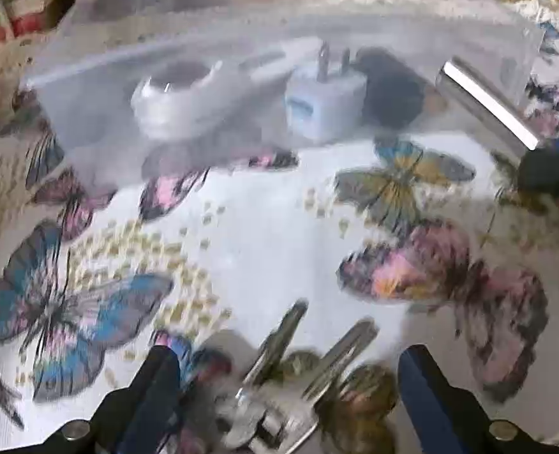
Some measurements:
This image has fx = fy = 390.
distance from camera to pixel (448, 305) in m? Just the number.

0.140

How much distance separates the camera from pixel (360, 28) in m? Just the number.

0.150

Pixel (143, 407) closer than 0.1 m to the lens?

yes

